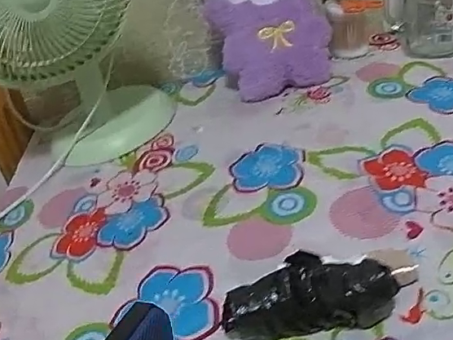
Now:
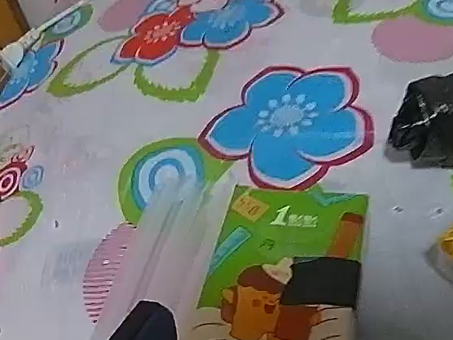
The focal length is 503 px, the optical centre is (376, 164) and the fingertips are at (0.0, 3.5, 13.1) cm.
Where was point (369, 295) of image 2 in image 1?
out of view
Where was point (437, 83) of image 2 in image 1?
[244, 291]
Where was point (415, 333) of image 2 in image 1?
out of view
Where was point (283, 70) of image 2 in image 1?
[165, 269]
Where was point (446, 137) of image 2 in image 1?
[252, 326]
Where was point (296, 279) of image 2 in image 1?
out of view
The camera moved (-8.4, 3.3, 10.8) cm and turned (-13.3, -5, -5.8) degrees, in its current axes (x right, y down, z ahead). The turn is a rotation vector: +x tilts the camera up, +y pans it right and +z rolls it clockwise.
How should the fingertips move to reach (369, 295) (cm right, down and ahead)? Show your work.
In image 1: out of view, so can't triangulate
Depth ≈ 18.1 cm
Right of the camera = (x - centre x) × depth / focal length = (369 - 376) × 18.1 / 503 = -0.3 cm
Down from the camera = (y - centre y) × depth / focal length = (295 - 164) × 18.1 / 503 = 4.7 cm
From the fingertips = (right, down, depth) - fingertips = (-0.3, 4.7, 18.1) - (0.0, 3.5, 13.1) = (-0.3, 1.2, 5.0) cm
Between the fingers? no
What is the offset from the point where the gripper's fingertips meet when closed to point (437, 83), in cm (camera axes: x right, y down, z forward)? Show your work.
In image 1: (244, 291)
Lens distortion: too large to triangulate
Depth ≈ 20.0 cm
Right of the camera = (x - centre x) × depth / focal length = (437 - 376) × 20.0 / 503 = 2.4 cm
Down from the camera = (y - centre y) × depth / focal length = (83 - 164) × 20.0 / 503 = -3.2 cm
From the fingertips = (right, down, depth) - fingertips = (2.4, -3.2, 20.0) - (0.0, 3.5, 13.1) = (2.4, -6.7, 6.9) cm
Between the fingers? no
